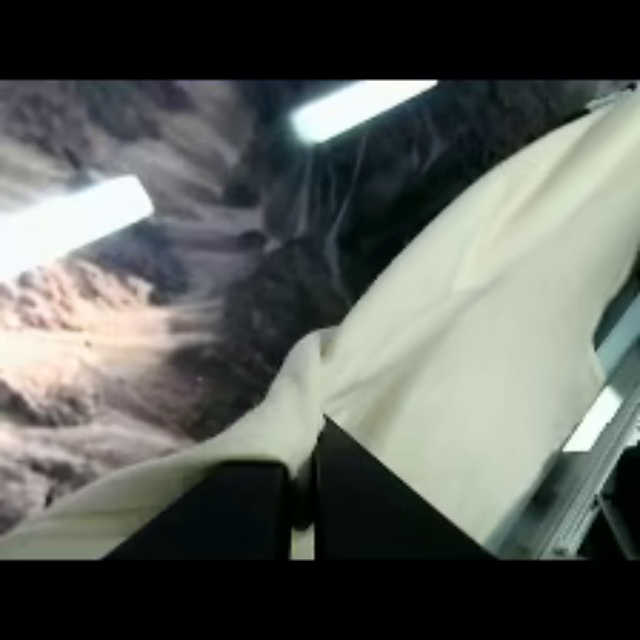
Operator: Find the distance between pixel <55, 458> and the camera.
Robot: 44.9 cm.
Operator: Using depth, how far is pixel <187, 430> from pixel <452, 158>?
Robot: 43.3 cm.
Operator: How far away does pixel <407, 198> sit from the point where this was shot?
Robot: 69.2 cm.
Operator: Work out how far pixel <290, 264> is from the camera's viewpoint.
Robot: 58.9 cm.
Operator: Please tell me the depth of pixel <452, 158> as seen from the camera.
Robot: 74.5 cm.
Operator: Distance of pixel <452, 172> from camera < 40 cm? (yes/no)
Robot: No.
